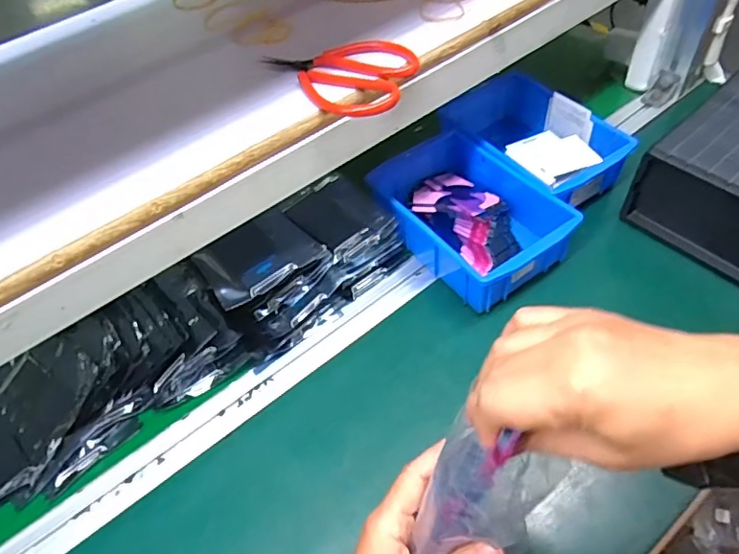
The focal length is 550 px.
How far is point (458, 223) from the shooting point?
588 mm

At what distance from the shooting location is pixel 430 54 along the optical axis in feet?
1.439

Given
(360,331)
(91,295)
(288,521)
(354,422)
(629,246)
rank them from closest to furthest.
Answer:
(91,295)
(288,521)
(354,422)
(360,331)
(629,246)

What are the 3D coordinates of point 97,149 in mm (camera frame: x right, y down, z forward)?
(-241, -113, 486)

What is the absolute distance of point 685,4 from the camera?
65.1 centimetres

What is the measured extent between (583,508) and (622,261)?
0.326m

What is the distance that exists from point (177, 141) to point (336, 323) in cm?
23.3

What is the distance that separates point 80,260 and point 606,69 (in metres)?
0.779

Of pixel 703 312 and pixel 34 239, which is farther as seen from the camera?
pixel 703 312

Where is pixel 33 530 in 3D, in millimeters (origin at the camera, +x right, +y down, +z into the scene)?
(-280, 211, 457)

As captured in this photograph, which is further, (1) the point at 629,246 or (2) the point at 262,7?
(1) the point at 629,246

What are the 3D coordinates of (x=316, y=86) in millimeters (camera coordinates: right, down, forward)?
(-40, -143, 413)

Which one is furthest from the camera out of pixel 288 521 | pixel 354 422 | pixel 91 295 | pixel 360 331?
pixel 360 331

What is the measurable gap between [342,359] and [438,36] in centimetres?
30.3

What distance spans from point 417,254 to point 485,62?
200 mm

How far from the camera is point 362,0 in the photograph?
0.506 metres

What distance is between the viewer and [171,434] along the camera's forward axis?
499 millimetres

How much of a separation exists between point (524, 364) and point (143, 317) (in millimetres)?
393

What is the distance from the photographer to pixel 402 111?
1.502 feet

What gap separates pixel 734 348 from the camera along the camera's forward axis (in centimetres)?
25.8

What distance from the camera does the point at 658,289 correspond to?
2.063 ft

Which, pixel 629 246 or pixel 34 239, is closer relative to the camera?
pixel 34 239

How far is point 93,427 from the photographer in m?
0.494
